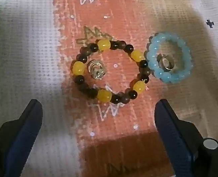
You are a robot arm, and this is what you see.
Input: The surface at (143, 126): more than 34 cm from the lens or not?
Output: No
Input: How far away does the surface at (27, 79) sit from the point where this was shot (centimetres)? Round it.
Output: Approx. 19 cm
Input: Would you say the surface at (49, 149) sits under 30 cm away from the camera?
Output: Yes
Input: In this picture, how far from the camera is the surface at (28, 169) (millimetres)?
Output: Approx. 162 mm
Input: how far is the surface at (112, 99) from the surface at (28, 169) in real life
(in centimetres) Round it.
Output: Approx. 11 cm
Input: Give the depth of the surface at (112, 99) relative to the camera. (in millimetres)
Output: Approx. 205 mm
